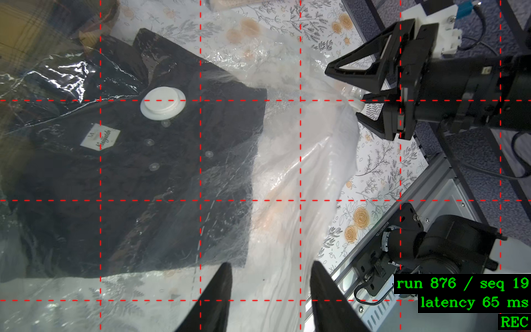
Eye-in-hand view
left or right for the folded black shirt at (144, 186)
left
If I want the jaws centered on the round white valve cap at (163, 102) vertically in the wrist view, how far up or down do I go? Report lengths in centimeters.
4.4 up
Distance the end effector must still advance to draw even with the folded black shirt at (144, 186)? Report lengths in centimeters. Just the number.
13.1
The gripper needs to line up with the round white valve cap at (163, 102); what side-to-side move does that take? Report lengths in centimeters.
14.3 to the left
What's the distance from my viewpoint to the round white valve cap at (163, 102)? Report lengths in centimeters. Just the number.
25.3
